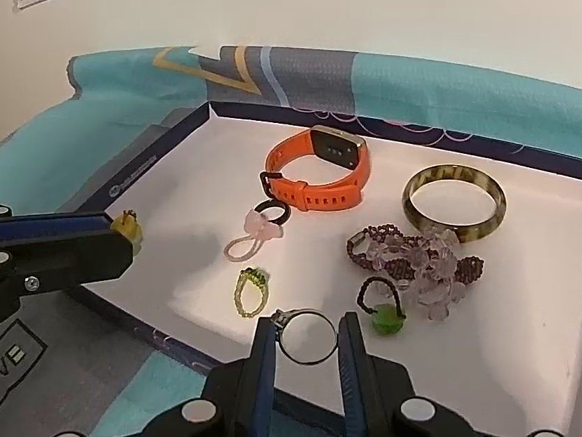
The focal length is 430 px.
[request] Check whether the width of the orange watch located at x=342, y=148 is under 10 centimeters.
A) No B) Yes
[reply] B) Yes
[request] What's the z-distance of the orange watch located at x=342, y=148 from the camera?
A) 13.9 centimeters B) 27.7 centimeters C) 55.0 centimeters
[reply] B) 27.7 centimeters
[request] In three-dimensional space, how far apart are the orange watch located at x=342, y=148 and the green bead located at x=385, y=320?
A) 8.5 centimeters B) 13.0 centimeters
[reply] B) 13.0 centimeters
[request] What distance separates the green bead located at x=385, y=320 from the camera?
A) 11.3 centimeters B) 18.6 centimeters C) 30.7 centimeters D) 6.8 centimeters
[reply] B) 18.6 centimeters
